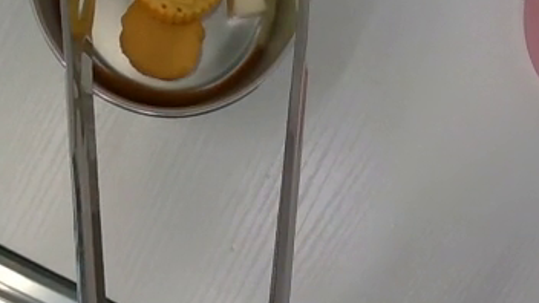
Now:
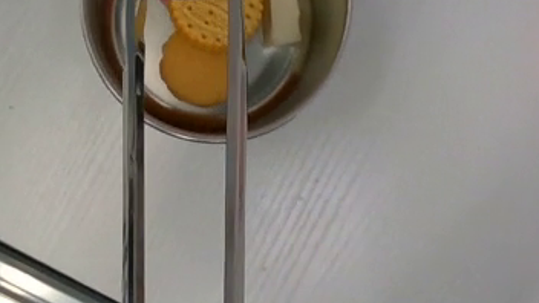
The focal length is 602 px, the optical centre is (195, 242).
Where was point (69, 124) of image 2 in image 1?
[26, 101]
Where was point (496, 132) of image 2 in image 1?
[471, 106]
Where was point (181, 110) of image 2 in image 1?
[143, 85]
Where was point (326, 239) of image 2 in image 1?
[296, 219]
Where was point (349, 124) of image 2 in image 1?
[319, 99]
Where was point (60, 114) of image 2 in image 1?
[16, 90]
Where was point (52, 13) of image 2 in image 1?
out of view
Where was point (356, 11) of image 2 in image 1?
out of view
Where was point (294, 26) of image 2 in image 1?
out of view
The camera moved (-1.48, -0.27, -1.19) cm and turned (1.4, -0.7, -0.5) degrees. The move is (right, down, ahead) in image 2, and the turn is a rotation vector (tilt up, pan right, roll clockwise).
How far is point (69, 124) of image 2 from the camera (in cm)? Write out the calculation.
Match in image 1: (26, 101)
Lens distortion: small
With the camera's turn undone = (26, 101) rotated by (-1.4, 0.7, 0.5) degrees = (36, 115)
Parallax in x = 36 - 69 = -33 px
Pixels from centre = 36 - 195 = -159 px
Depth = (focal length * move right - pixels from centre * move ahead) / parallax = (602 * (-1.48) - (-159) * (-1.19)) / (-33) = (-890.96 - 189.21) / (-33) = -1080.17 / (-33) = 32.7 cm
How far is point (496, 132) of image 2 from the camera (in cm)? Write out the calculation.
Match in image 1: (471, 106)
Lens distortion: small
With the camera's turn undone = (471, 106) rotated by (-1.4, 0.7, 0.5) degrees = (480, 123)
Parallax in x = 480 - 496 = -16 px
Pixels from centre = 480 - 195 = 285 px
Depth = (focal length * move right - pixels from centre * move ahead) / parallax = (602 * (-1.48) - 285 * (-1.19)) / (-16) = (-890.96 - (-339.15)) / (-16) = -551.81 / (-16) = 34.5 cm
